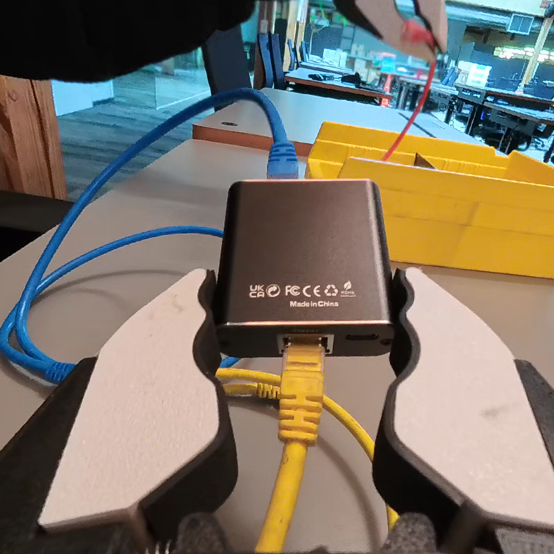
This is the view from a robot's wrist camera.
Pick the nearer of point (x=368, y=191) and the yellow bin at (x=480, y=227).
A. the yellow bin at (x=480, y=227)
B. point (x=368, y=191)
Answer: B
Estimate the camera's range to point (x=547, y=294).
A. 25.1 centimetres
B. 41.3 centimetres
C. 68.1 centimetres
D. 15.2 centimetres
Answer: B
What depth would a depth sensor at the camera report for the black switch at (x=304, y=258)?
A. 12.6 centimetres
B. 6.6 centimetres
C. 24.2 centimetres
Answer: A
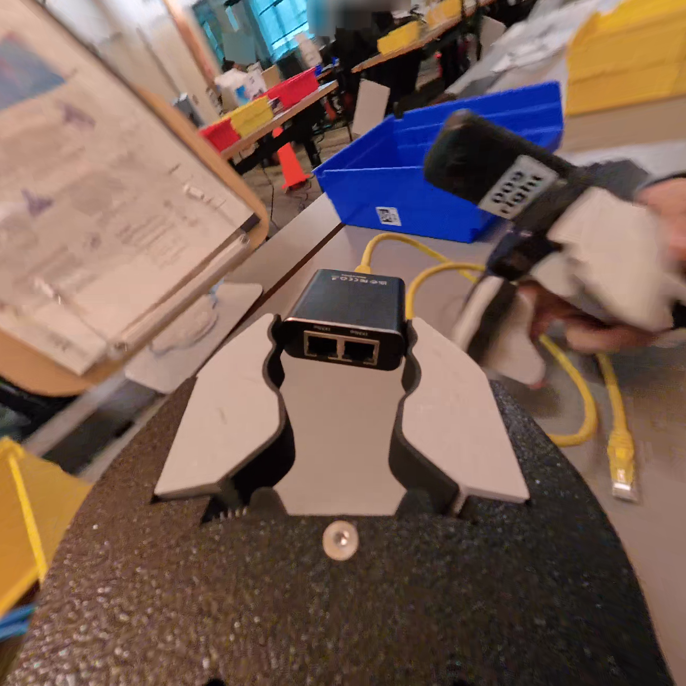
Pick the nearer of point (x=190, y=281) and the black switch at (x=345, y=315).
A. the black switch at (x=345, y=315)
B. point (x=190, y=281)
Answer: A
Estimate the camera's range to point (x=545, y=245).
A. 17.7 centimetres
B. 38.0 centimetres
Answer: A
What depth would a depth sensor at the camera report for point (x=670, y=432)?
A. 18.4 centimetres
B. 9.6 centimetres
Answer: A
